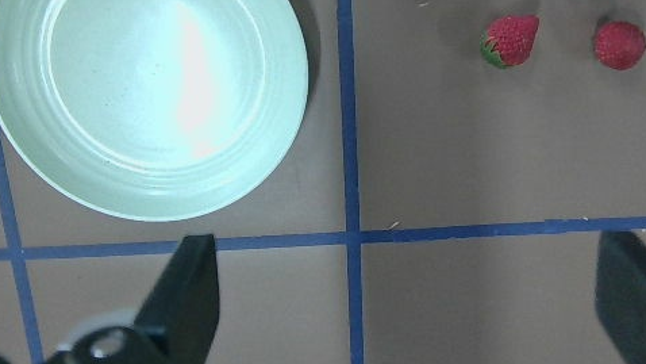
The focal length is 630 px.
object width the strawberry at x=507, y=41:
2.9 centimetres
